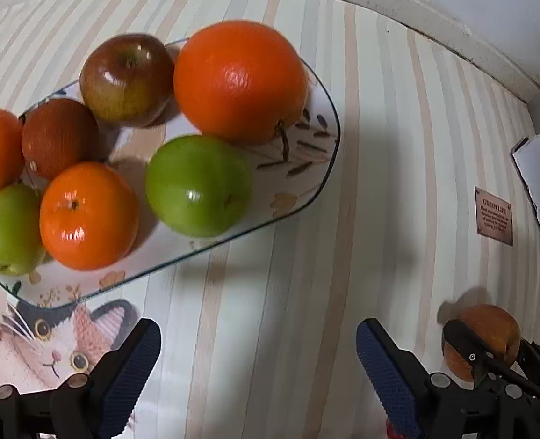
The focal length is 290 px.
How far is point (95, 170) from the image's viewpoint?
0.13 metres

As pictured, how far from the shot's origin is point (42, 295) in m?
0.14

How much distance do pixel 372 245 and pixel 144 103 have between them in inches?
7.18

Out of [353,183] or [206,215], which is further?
[353,183]

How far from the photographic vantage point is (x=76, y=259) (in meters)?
0.13

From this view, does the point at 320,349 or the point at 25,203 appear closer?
the point at 25,203

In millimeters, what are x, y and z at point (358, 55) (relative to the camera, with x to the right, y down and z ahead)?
(89, -164, 243)

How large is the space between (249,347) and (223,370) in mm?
24

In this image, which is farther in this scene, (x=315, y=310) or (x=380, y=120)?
(x=380, y=120)

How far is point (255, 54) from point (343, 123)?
11.4 cm

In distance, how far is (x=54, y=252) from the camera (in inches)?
4.87

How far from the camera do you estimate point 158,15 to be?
219 millimetres

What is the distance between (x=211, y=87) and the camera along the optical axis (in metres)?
0.13

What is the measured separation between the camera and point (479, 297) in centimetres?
21.5

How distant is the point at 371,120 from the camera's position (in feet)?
0.74

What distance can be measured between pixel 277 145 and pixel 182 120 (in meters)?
0.07

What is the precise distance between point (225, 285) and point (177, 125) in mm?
117

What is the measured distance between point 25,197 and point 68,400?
0.13 m

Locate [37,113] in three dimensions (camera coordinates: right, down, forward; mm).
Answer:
(-143, -70, 126)

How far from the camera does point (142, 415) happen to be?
152 mm

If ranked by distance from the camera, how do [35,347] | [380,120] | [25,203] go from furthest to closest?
[380,120] → [35,347] → [25,203]

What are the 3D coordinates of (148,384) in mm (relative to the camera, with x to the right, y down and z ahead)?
(-82, 111, 159)

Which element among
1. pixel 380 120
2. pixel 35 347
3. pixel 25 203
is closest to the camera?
pixel 25 203
